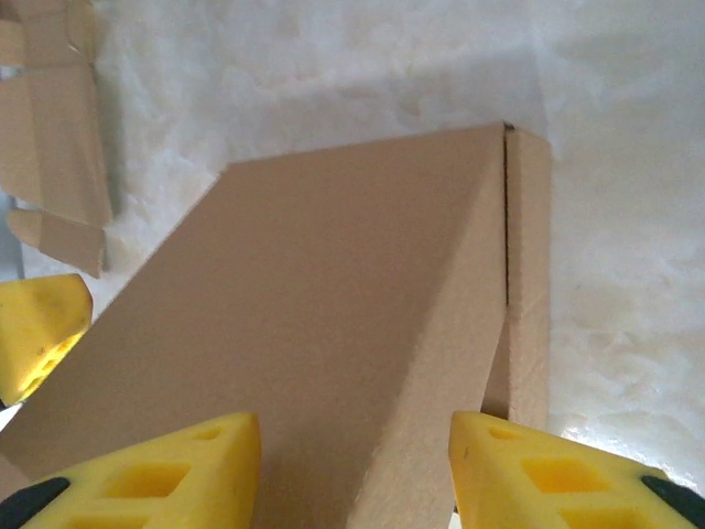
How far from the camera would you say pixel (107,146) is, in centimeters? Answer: ~39.5 centimeters.
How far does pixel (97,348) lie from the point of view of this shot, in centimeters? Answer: ~16.3 centimeters.
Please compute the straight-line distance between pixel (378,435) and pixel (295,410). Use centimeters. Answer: ~2.4 centimeters.
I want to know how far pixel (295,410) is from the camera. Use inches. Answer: ~4.2 inches.
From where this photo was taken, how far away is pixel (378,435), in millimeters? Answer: ~95 millimeters.
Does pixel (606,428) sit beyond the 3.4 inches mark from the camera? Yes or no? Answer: Yes.
